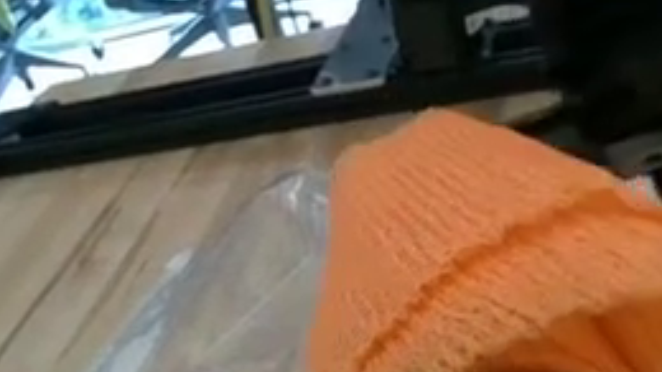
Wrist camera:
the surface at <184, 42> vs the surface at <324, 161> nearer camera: the surface at <324, 161>
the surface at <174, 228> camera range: 49.2 centimeters
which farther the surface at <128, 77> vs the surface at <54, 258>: the surface at <128, 77>
